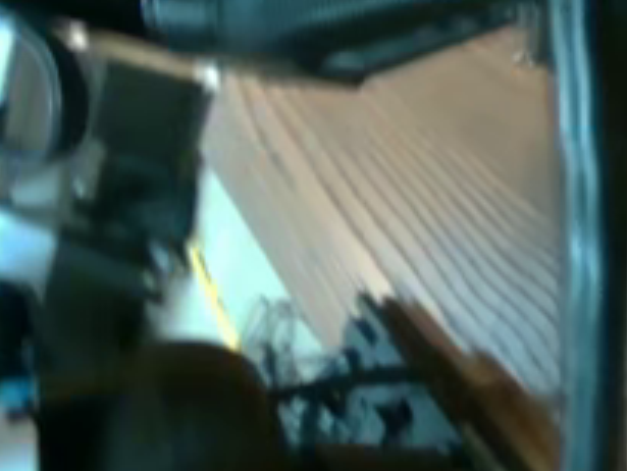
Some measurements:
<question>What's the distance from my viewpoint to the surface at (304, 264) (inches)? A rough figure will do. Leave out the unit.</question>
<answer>24</answer>
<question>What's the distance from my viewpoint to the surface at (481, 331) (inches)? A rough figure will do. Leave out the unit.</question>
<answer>16</answer>
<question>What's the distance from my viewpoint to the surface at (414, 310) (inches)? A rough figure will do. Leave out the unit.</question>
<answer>19</answer>
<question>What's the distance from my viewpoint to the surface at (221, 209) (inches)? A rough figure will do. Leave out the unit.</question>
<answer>30</answer>
